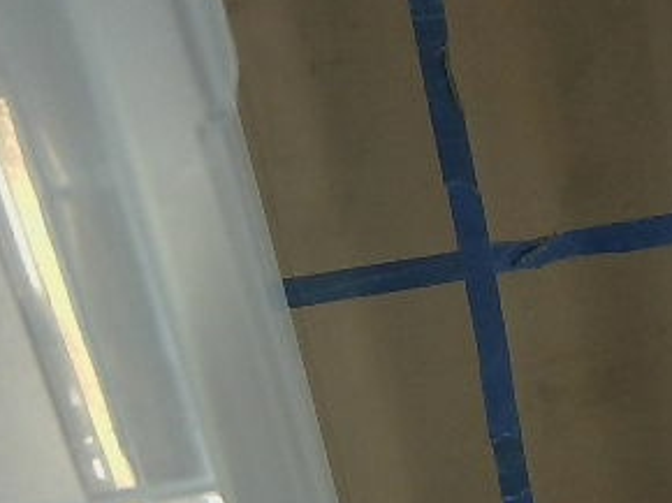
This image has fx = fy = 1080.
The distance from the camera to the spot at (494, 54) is 12.3 inches.
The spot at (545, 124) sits 12.5 inches from the camera.
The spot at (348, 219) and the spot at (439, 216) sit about 1.1 inches from each other.
